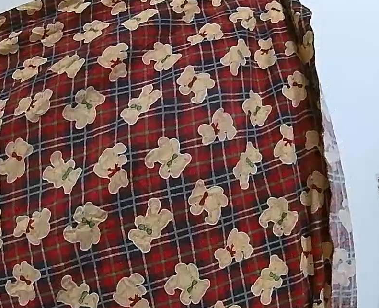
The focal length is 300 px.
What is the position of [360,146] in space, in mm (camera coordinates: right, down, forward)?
(390, -35, 601)

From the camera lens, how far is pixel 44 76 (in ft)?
1.663

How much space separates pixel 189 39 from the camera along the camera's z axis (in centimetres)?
58.1

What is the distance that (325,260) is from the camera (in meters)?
0.476

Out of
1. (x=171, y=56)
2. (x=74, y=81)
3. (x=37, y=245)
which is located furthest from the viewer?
(x=171, y=56)

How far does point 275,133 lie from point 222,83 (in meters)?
0.138

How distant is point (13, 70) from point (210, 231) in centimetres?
52.2

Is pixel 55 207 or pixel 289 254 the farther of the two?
pixel 289 254

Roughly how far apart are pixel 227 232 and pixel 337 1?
0.782 meters

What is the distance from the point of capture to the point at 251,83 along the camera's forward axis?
0.577 m

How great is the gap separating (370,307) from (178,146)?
526 mm

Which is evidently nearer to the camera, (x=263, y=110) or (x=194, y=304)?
(x=194, y=304)

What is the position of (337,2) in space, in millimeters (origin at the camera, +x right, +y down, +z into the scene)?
(427, -502, 745)

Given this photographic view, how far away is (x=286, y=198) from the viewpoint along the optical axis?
1.684ft

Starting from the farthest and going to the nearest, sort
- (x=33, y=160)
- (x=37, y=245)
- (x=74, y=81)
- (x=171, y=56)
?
(x=171, y=56), (x=74, y=81), (x=33, y=160), (x=37, y=245)

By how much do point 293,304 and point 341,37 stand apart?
692 millimetres

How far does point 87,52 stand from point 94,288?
1.407ft

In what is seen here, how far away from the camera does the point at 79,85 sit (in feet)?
1.648

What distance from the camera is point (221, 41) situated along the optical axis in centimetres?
57.4

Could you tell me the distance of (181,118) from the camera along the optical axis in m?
0.514

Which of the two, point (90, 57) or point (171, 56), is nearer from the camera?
point (90, 57)

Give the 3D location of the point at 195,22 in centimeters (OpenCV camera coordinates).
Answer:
(0.7, -29.2, 60.0)

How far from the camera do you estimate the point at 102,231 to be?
0.445 meters
